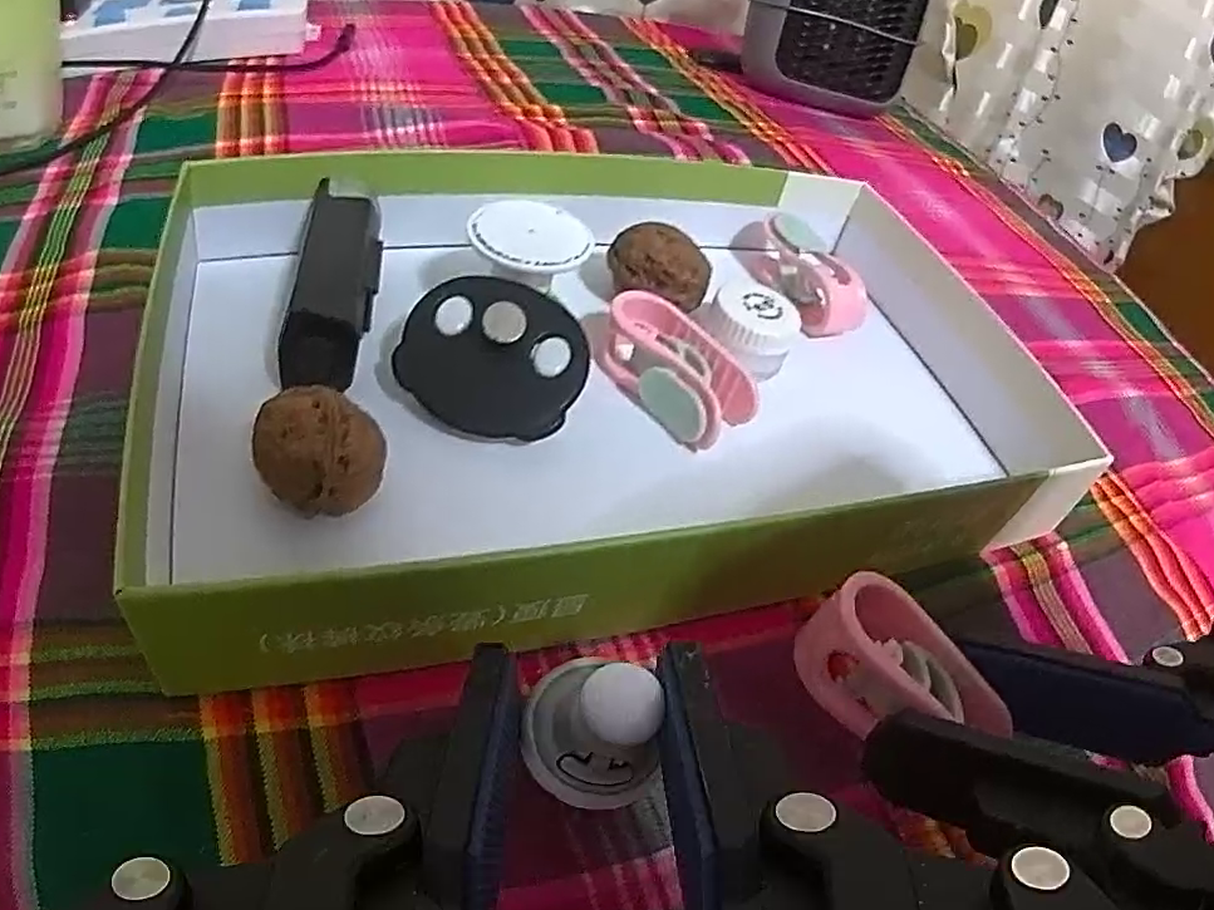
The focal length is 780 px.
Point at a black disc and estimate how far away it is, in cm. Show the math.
Pixel: (491, 364)
Edge pixels: (409, 312), (572, 403)
Apparent size = √((572 - 409)² + (403 - 312)²) = 187 px
Physical size ≈ 4.6 cm
Distance from the camera = focal length × physical size / apparent size = 780 × 4.6 / 187 = 19.2 cm
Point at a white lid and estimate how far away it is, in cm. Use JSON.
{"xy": [531, 239], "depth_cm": 19.4}
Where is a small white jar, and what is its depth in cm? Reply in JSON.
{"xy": [755, 326], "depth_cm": 21.3}
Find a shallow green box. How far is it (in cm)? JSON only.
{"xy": [460, 621], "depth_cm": 13.3}
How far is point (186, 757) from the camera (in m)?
0.12
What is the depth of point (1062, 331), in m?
0.31
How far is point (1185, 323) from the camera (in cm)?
83.6
